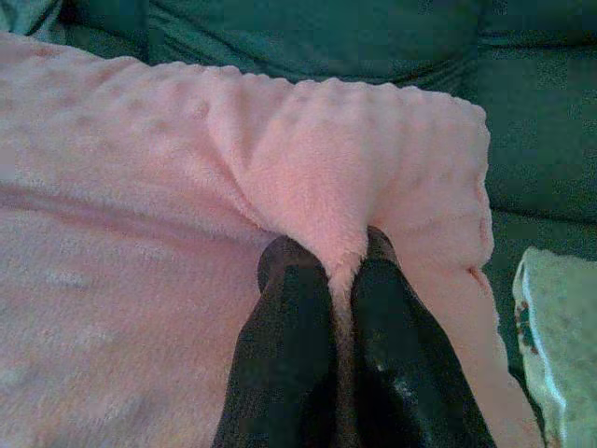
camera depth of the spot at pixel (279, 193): 9.4 centimeters
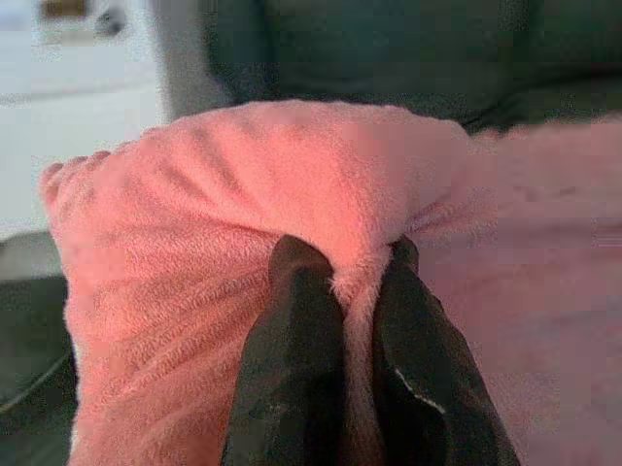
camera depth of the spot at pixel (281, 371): 5.8 centimeters
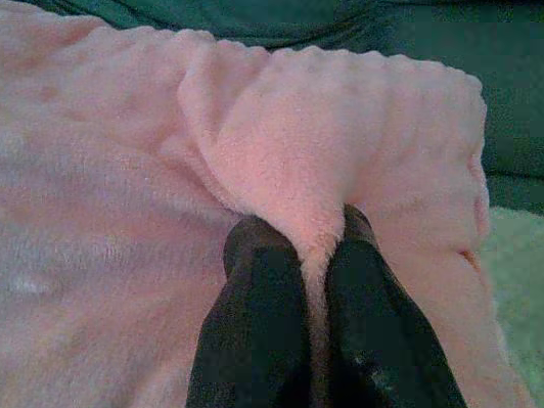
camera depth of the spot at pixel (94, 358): 8.0 centimeters
